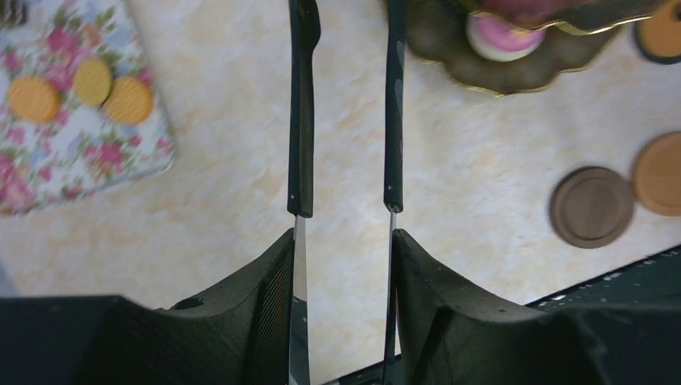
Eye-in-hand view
(1) Give the vector from the gripper fingertips to the round yellow biscuit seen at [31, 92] in centimetres, in the camera frame with x right, y up, z forward.
Solution: (-32.5, 12.3, 20.6)
(2) What translation, in centimetres, carries the fingertip point onto the pink cake? Express it along the camera axes: x right, y up, z forward.
Solution: (14.3, 15.6, 16.7)
